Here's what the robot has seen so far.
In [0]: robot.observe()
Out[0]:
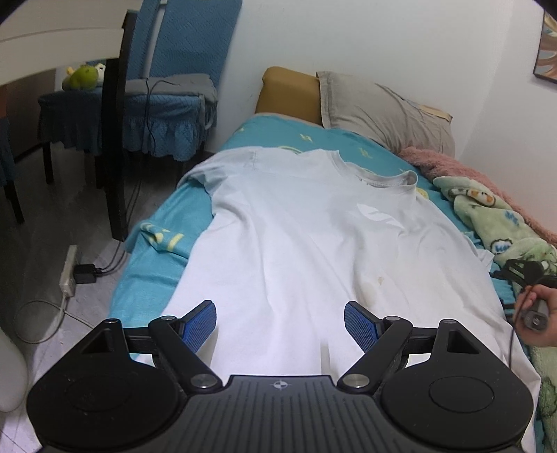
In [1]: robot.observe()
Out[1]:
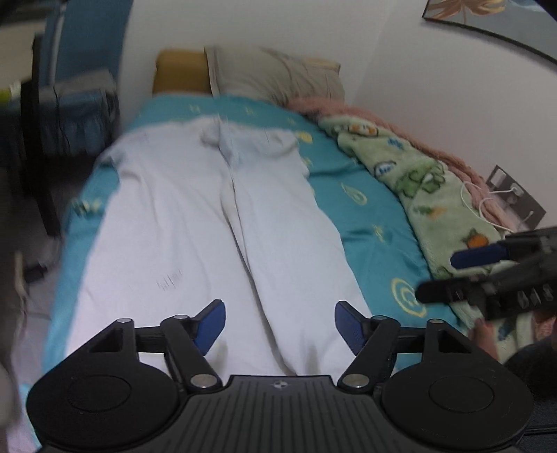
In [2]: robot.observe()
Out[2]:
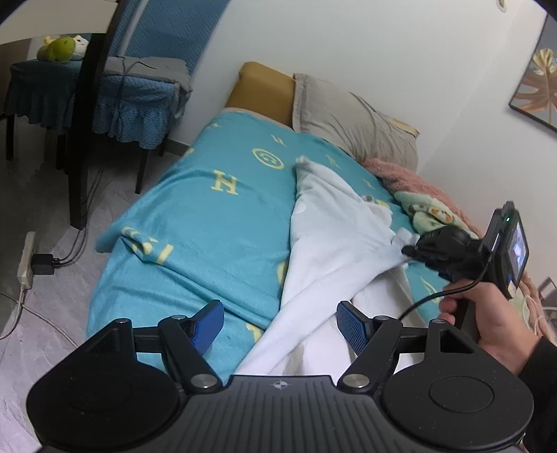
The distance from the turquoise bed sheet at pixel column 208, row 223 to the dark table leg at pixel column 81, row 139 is 0.486 m.
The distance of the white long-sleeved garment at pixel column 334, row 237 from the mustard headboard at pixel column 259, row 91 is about 0.796 m.
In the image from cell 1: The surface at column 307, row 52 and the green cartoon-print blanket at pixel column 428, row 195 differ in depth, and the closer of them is the green cartoon-print blanket at pixel column 428, row 195.
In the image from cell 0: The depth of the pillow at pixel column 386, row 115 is 0.865 m.
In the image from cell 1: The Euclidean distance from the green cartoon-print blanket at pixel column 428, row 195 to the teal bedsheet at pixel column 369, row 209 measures 0.169 m.
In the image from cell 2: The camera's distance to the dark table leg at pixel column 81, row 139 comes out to 0.462 m.
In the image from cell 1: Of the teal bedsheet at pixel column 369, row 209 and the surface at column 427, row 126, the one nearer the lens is the teal bedsheet at pixel column 369, row 209.
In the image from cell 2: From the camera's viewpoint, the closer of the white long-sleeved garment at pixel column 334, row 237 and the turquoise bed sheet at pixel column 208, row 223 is the turquoise bed sheet.
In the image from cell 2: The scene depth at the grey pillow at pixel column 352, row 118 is 0.922 m.
